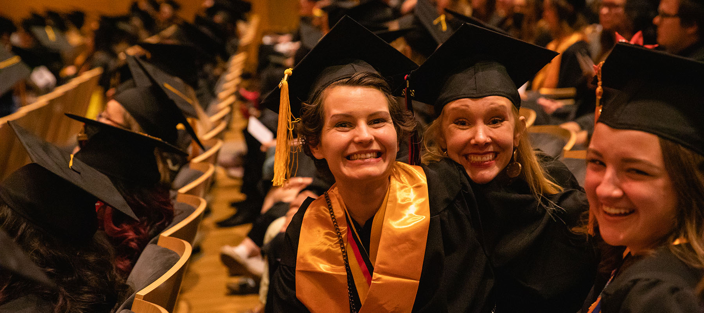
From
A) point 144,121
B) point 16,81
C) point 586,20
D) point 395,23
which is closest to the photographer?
point 144,121

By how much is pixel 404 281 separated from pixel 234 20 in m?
9.00

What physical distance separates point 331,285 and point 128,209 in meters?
0.76

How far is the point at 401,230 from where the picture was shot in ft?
5.10

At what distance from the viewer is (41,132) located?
4.86m

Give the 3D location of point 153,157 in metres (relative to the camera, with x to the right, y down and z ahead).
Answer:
(-0.86, 0.00, 2.27)

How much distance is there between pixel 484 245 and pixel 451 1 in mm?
4073

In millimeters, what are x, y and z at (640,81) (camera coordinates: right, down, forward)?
(628, -163, 1142)

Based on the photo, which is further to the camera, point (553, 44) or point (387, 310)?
point (553, 44)

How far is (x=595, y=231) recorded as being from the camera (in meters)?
1.44

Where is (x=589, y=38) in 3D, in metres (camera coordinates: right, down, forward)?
(2.44, -1.21, 5.39)

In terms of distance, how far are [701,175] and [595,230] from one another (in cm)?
44

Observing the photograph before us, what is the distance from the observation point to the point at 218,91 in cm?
625

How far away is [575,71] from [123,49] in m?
6.62

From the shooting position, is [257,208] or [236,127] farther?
[236,127]

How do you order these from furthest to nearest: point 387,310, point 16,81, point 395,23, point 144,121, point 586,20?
1. point 586,20
2. point 16,81
3. point 395,23
4. point 144,121
5. point 387,310

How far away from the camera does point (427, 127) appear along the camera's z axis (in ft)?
6.54

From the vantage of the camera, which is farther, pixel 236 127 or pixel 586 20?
pixel 236 127

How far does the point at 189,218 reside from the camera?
81.5 inches

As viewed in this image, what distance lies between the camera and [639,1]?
3.69m

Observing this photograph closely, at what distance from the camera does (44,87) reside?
22.9 feet

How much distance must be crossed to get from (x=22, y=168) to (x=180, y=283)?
0.62m

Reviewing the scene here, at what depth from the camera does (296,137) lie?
1.81 m
